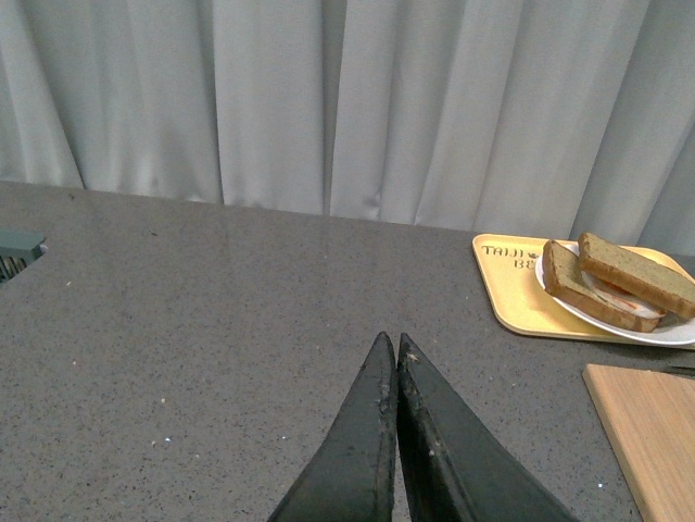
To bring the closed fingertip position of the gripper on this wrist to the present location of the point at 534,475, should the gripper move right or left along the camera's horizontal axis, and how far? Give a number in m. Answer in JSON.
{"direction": "right", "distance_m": 0.146}

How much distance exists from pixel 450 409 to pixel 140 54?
27.77 inches

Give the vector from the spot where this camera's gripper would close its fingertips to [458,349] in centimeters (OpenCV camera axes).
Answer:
(11.4, 7.4, 38.0)

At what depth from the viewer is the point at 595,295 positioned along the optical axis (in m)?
0.51

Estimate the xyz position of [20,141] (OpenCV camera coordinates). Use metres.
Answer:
(-0.551, -0.210, 0.724)

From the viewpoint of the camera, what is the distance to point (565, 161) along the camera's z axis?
0.64 metres

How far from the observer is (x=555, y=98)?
23.25 inches

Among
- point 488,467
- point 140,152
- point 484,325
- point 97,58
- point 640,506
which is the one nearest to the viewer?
point 488,467

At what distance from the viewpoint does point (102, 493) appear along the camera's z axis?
1.058 feet

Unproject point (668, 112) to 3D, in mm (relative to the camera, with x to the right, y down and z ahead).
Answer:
(441, -211, 590)

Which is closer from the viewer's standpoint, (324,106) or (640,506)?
(640,506)

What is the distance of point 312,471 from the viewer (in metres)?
0.06

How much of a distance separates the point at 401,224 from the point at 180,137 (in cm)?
38.7

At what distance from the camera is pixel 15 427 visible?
36.5 cm

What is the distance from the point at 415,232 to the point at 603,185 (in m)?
0.30

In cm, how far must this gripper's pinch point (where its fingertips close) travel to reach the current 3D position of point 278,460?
29.6

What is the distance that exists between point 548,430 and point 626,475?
0.215 ft

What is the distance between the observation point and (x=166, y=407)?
39.2 centimetres

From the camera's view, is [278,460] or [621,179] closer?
[278,460]

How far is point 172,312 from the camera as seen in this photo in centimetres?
50.6

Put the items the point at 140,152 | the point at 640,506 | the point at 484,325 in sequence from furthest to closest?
the point at 140,152
the point at 484,325
the point at 640,506

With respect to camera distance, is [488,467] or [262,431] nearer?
[488,467]

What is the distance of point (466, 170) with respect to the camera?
0.66m

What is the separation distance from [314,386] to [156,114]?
50.1 centimetres

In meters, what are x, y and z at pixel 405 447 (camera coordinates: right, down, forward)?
(0.011, 0.035, 0.084)

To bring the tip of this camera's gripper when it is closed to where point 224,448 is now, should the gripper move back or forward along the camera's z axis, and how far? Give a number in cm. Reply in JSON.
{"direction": "forward", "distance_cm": 25.9}

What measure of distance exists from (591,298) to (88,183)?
81.4cm
